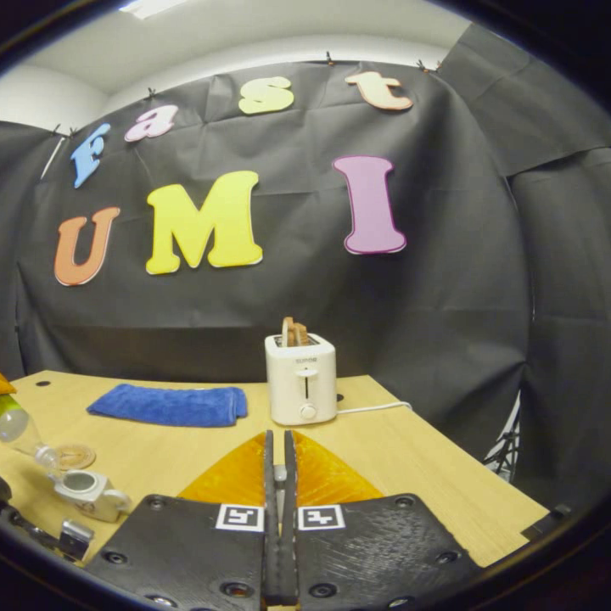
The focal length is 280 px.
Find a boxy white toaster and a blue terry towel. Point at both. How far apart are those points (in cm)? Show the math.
Boxy white toaster: pixel (299, 363), depth ≈ 49.1 cm
Blue terry towel: pixel (213, 406), depth ≈ 59.2 cm
Gap across the image ≈ 21.9 cm
Depth gap = 59.2 - 49.1 = 10.1 cm
Total distance = √(gap across the image² + depth gap²) = √(21.9² + 10.1²) = 24.1 cm
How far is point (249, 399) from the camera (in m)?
0.670
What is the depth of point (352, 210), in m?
0.637
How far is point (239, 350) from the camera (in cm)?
77.3
